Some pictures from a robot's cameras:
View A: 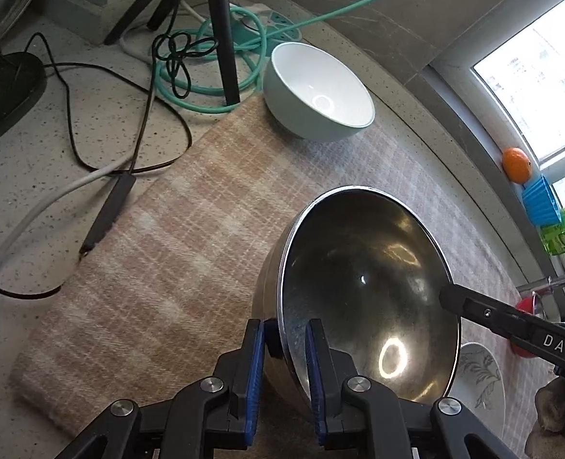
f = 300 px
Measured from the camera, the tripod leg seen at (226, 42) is 0.232 m away.
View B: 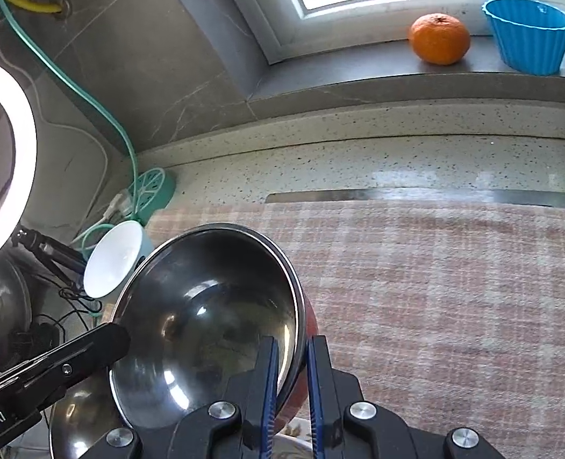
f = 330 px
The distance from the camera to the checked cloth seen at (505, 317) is 0.208 m.
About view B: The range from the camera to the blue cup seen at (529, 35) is 0.229 m.
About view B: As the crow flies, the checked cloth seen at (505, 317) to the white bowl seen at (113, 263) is 0.420 m.
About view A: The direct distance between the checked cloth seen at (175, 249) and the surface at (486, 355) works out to 0.305 m.
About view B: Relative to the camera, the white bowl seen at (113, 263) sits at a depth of 0.376 m.
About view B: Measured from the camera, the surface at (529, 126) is 0.315 m away.
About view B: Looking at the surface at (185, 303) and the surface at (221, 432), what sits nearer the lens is the surface at (221, 432).
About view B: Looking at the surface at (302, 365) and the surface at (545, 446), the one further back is the surface at (545, 446).
